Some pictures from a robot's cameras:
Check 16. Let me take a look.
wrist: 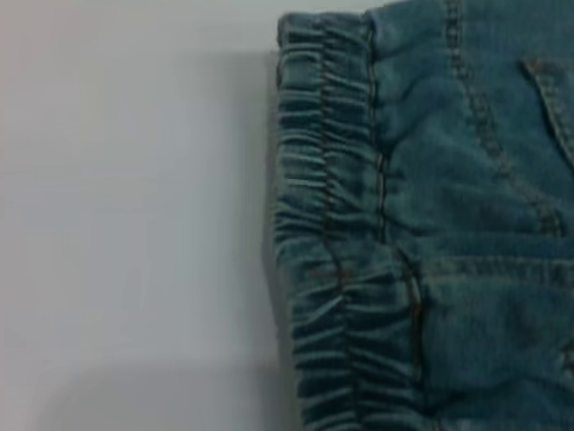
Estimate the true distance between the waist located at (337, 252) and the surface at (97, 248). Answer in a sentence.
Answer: It comes to 8cm.
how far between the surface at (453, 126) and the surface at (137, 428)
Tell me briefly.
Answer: Roughly 17cm in a straight line.
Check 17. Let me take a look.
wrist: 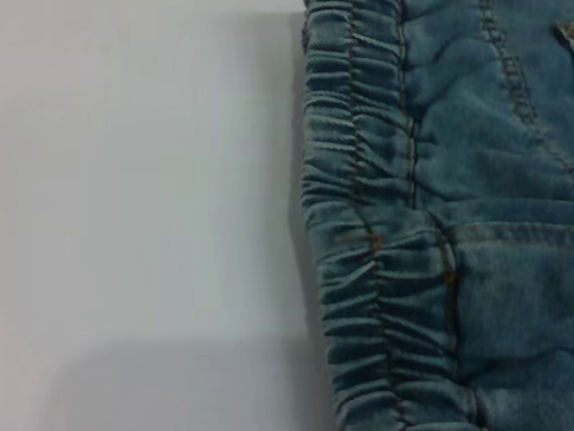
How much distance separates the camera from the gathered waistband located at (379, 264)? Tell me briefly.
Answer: Around 23cm.
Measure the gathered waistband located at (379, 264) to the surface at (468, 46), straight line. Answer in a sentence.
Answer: My estimate is 12cm.
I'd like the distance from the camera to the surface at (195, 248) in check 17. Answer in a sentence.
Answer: The depth is 24cm.
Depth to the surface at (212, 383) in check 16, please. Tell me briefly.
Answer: Close to 23cm.
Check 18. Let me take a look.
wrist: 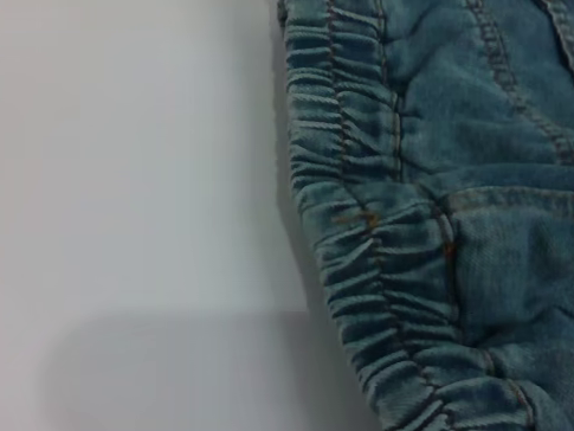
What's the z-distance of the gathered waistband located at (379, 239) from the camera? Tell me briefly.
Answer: Depth: 23cm.
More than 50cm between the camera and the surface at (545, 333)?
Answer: No.
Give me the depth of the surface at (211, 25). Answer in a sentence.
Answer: It's roughly 30cm from the lens.
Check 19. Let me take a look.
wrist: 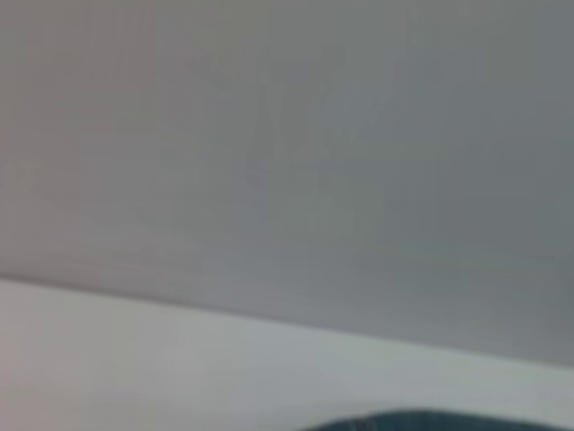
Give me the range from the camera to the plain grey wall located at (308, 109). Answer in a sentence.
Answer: That's 36cm.
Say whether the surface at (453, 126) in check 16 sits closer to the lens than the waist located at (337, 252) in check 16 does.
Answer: No.
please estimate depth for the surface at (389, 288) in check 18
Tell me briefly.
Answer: Roughly 23cm from the viewpoint.
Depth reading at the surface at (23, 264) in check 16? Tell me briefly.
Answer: Approximately 24cm.
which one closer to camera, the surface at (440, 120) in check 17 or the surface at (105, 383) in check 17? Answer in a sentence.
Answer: The closer one is the surface at (105, 383) in check 17.
